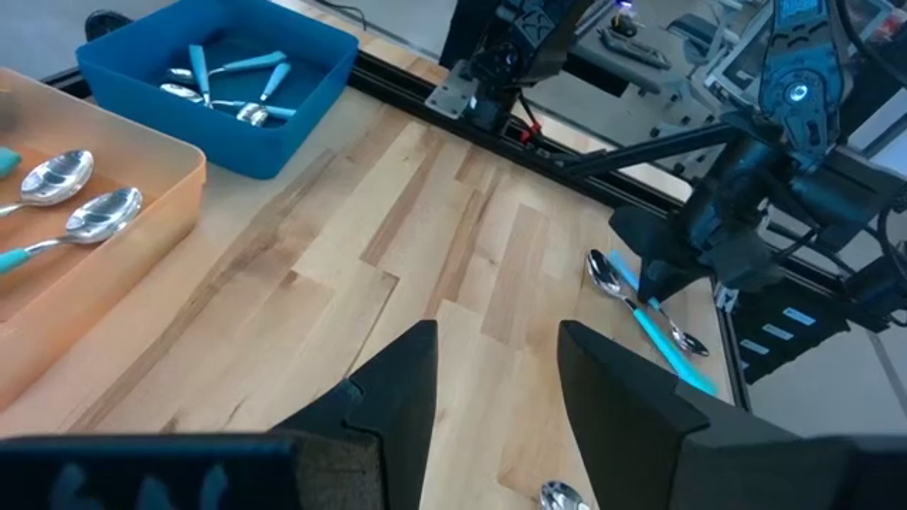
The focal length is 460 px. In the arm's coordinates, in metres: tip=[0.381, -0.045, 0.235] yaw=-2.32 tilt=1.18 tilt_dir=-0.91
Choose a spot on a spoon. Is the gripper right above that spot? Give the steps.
Spoon: pixel (54, 182)
Going straight down, the gripper lands: below the picture
Error right in the picture ≈ -0.269 m
Error up in the picture ≈ 0.238 m
Picture right, in the arm's axes = (cos(yaw), sin(yaw)) = (cos(-2.32), sin(-2.32)) = (-0.681, -0.732)
Picture up, in the arm's axes = (-sin(yaw), cos(yaw)) = (0.732, -0.681)
Move = error right · picture right + error up · picture up = -0.269 · (-0.681, -0.732) + 0.238 · (0.732, -0.681) = (0.357, 0.035) m
Target = tip + move = (0.381, -0.045) + (0.357, 0.035) = (0.738, -0.010) m
Distance to move = √(0.357² + 0.035²) = 0.359 m
Lined up (within 0.02 m)? 0.359 ≥ 0.02, so no
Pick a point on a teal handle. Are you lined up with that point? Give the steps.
Teal handle: pixel (659, 337)
Going straight down, the gripper lands: below the picture
Error right in the picture ≈ 0.299 m
Error up in the picture ≈ 0.225 m
Picture right, in the arm's axes = (cos(yaw), sin(yaw)) = (cos(-2.32), sin(-2.32)) = (-0.681, -0.732)
Picture up, in the arm's axes = (-sin(yaw), cos(yaw)) = (0.732, -0.681)
Move = error right · picture right + error up · picture up = 0.299 · (-0.681, -0.732) + 0.225 · (0.732, -0.681) = (-0.039, -0.372) m
Target = tip + move = (0.381, -0.045) + (-0.039, -0.372) = (0.342, -0.417) m
Distance to move = √((-0.039)² + (-0.372)²) = 0.374 m
Lined up (within 0.02 m)? 0.374 ≥ 0.02, so no
